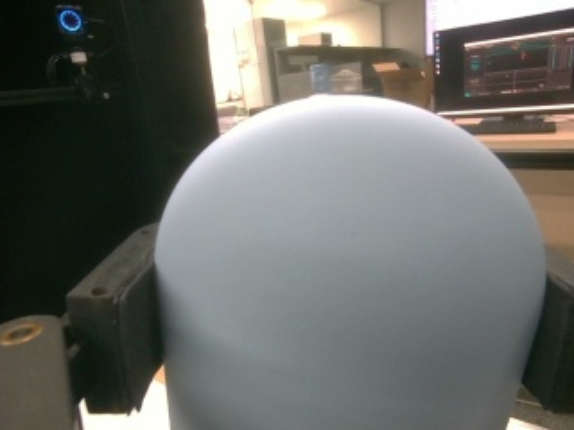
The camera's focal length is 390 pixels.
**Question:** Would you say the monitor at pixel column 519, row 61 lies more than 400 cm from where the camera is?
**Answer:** No

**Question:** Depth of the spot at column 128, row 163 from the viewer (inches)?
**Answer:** Approx. 54.1 in

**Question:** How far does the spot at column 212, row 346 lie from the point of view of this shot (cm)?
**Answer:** Approx. 7.2 cm

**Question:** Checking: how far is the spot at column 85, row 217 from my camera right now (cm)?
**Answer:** Approx. 130.3 cm

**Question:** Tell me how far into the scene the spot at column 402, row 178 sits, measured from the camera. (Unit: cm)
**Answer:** Approx. 6.7 cm

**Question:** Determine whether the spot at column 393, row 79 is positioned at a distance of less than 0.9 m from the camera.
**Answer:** No

